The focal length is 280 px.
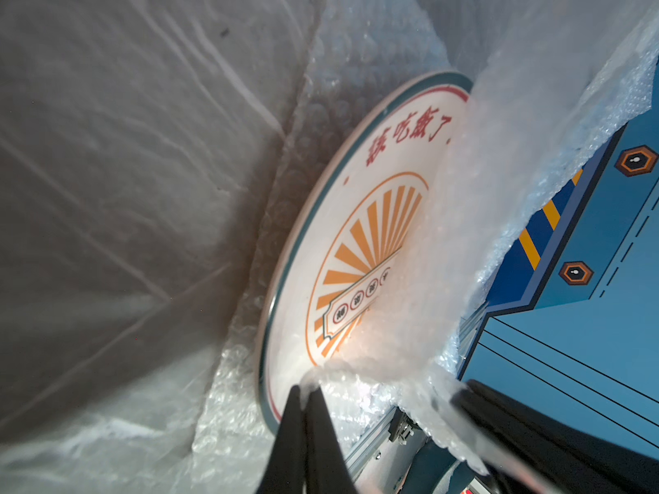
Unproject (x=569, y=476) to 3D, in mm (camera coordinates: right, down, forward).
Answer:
(84, 76, 107)

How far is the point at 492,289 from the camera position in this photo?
2.164 ft

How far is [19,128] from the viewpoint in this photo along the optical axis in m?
0.04

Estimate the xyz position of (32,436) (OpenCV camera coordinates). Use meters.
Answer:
(-0.074, 0.044, 0.063)

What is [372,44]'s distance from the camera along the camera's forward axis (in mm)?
95

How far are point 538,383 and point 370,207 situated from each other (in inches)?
28.58

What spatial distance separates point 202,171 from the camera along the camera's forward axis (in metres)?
0.07

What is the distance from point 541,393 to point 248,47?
81.0cm

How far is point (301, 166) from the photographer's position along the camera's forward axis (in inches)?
3.65

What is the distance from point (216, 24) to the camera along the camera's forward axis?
5.9 cm

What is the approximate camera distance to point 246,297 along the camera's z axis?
0.327ft

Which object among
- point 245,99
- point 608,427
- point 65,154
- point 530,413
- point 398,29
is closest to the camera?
point 65,154

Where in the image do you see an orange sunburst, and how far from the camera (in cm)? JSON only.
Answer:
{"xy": [352, 257], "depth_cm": 13.2}

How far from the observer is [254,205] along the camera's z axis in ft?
0.28

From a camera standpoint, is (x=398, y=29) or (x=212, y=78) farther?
(x=398, y=29)

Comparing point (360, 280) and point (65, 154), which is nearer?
point (65, 154)

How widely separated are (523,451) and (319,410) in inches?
3.54

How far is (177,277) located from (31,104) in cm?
4.6
